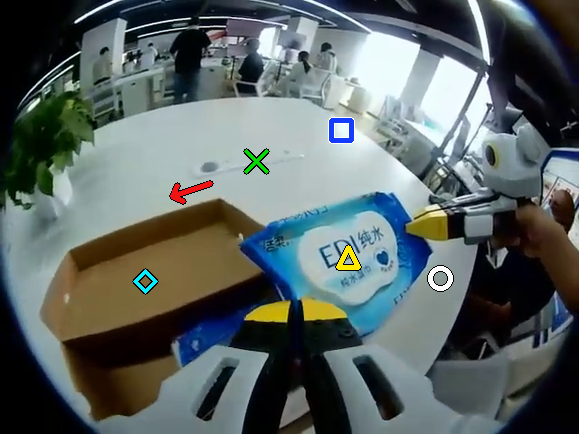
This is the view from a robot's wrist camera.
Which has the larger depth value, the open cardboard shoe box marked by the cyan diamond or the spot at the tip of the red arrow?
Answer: The spot at the tip of the red arrow.
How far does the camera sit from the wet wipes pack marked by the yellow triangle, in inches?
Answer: Around 5.7in.
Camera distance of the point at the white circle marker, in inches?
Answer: Around 13.0in.
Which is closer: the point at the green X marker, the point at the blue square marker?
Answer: The point at the green X marker.
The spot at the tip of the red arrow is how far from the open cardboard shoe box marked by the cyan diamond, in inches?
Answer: Around 7.8in.
